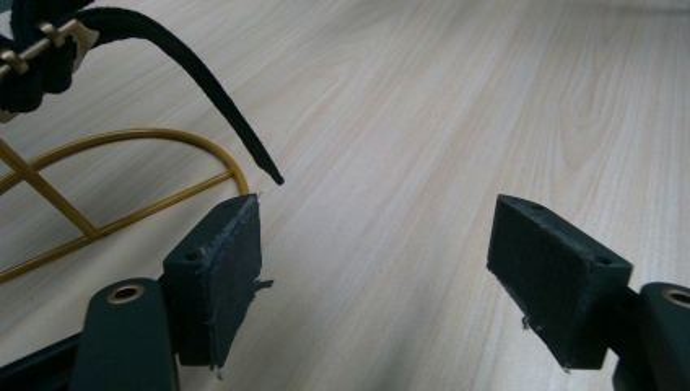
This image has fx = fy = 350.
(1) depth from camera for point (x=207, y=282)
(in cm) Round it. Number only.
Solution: 7
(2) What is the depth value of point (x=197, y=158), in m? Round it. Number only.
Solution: 0.21
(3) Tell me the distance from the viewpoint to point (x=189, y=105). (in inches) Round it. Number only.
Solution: 10
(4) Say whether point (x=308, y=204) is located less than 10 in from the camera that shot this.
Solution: Yes
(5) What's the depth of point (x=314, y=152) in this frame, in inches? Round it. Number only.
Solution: 8
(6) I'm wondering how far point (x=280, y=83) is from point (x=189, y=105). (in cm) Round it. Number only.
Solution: 7
